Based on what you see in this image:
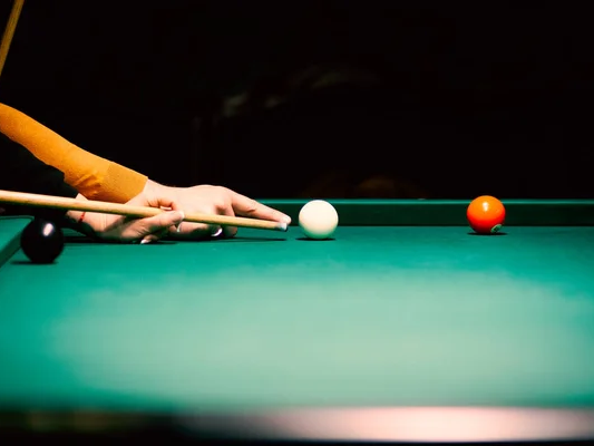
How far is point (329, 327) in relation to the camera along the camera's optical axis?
162 centimetres

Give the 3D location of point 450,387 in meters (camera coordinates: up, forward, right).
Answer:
(-0.21, 1.17, 0.20)

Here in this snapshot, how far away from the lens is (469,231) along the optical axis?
3841 millimetres

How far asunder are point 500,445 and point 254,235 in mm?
2696

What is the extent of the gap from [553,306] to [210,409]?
41.9 inches

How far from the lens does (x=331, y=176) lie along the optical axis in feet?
17.8

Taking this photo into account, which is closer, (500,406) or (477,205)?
(500,406)

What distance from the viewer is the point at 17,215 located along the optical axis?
3452 mm

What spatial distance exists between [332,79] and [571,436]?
457 centimetres

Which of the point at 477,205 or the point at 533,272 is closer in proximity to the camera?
the point at 533,272

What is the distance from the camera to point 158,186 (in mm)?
3370

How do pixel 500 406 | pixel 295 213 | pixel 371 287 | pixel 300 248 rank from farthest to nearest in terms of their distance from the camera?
pixel 295 213, pixel 300 248, pixel 371 287, pixel 500 406

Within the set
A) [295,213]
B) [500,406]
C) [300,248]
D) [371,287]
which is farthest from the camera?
[295,213]

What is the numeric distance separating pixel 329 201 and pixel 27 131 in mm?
1484

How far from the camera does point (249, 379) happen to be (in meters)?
1.19

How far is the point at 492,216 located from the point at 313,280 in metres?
1.52

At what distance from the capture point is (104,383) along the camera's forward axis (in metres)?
1.16

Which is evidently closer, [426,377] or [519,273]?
[426,377]

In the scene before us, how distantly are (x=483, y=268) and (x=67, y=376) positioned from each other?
160 cm

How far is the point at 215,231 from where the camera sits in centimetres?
347

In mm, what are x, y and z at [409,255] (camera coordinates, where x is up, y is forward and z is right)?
(-105, 2866, 359)

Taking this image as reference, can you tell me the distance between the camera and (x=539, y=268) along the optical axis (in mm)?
2548

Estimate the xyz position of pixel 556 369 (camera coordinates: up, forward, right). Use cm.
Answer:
(-21, 127, 37)
